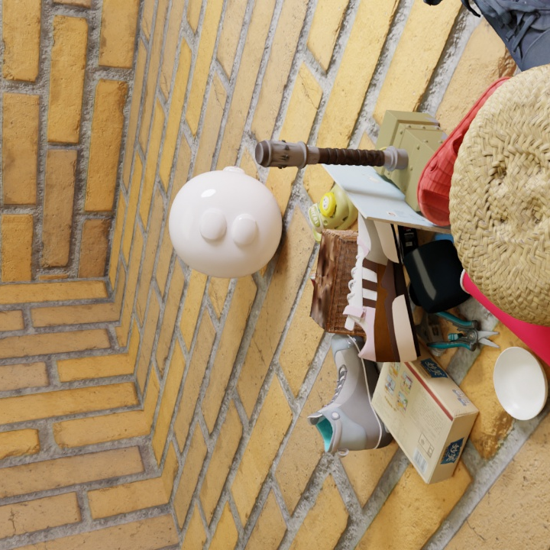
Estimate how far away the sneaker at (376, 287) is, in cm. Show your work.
Edge pixels: (360, 213), (386, 361)
Physical size across the line of sight: about 25.4 cm
Apparent size = sqrt((386 - 360)^2 + (361 - 213)^2) = 150 px
Focal length: about 700 px
Depth = focal length * physical size / apparent size = 700 * 25.4 / 150 = 118.5 cm
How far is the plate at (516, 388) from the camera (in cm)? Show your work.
Edge pixels: (520, 347), (520, 420)
Physical size across the line of sight: about 10.5 cm
Apparent size = 420 - 347 = 73 px
Depth = focal length * physical size / apparent size = 700 * 10.5 / 73 = 100.7 cm
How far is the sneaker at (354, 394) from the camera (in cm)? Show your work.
Edge pixels: (335, 334), (361, 450)
Physical size across the line of sight: about 22.8 cm
Apparent size = sqrt((361 - 335)^2 + (450 - 334)^2) = 119 px
Depth = focal length * physical size / apparent size = 700 * 22.8 / 119 = 134.1 cm
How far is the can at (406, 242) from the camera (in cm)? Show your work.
Edge pixels: (399, 225), (402, 263)
Physical size across the line of sight: about 6.6 cm
Apparent size = sqrt((402 - 399)^2 + (263 - 225)^2) = 38 px
Depth = focal length * physical size / apparent size = 700 * 6.6 / 38 = 121.6 cm
